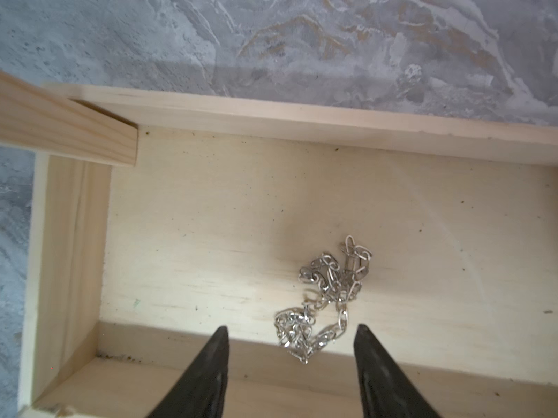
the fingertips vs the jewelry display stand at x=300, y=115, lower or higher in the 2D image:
lower
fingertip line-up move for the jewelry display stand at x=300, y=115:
0.1 centimetres right; 7.5 centimetres up
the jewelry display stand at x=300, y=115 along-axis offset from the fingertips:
4.8 centimetres
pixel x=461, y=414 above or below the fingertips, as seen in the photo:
below
